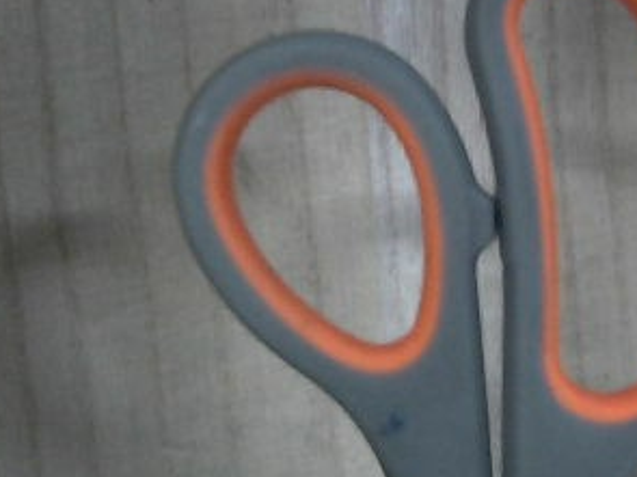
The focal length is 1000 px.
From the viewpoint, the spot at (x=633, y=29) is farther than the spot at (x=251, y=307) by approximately 55 mm.
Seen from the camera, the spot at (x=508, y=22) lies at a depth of 140 mm.
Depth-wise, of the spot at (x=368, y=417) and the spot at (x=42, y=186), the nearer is the spot at (x=368, y=417).
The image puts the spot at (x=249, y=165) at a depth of 201 mm.
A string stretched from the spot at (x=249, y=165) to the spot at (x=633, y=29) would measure 83 mm.
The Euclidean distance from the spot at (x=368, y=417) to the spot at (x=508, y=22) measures 59 mm.
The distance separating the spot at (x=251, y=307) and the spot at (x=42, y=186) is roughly 73 mm.
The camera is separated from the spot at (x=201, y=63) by 199 mm.
